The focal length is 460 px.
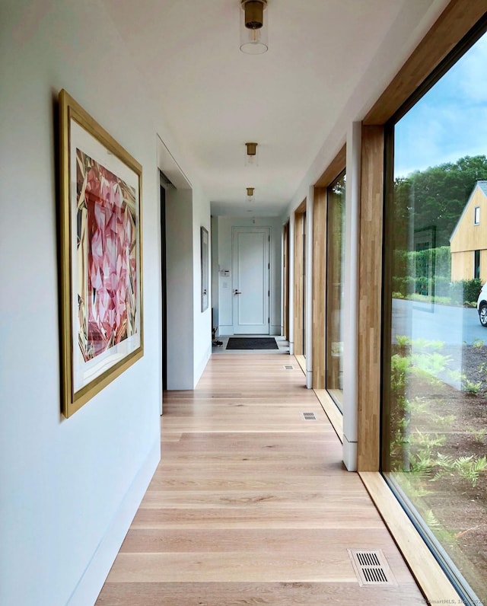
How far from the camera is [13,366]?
3.76ft

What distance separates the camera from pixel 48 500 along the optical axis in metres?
1.34

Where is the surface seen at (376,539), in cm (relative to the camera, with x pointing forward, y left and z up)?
(216, -62, -110)

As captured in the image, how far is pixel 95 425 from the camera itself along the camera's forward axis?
1.78 metres

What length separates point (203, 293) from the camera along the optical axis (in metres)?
6.18

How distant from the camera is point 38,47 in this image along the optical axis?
1.30m

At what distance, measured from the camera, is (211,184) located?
6.01 meters

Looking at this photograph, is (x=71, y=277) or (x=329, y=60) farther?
(x=329, y=60)

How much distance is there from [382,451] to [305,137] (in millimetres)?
2547

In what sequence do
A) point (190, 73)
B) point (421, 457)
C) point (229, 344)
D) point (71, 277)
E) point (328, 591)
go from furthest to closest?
point (229, 344) > point (190, 73) > point (421, 457) > point (328, 591) > point (71, 277)

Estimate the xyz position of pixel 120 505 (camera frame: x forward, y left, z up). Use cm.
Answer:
(214, 57, -94)

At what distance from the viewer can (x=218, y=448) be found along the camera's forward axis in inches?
131

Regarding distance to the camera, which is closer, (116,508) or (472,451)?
(472,451)

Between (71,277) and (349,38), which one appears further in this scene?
(349,38)

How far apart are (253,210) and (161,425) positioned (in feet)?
17.7

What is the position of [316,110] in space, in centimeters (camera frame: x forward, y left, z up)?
(322, -51, 134)

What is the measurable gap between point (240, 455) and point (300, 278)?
14.1 ft

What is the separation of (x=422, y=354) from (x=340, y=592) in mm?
1088

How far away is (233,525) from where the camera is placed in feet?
7.52

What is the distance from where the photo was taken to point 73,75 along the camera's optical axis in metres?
1.57

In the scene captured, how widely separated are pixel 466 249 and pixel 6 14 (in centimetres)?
164

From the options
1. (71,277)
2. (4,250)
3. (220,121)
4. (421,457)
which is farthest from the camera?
(220,121)

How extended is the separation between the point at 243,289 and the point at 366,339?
7054 mm
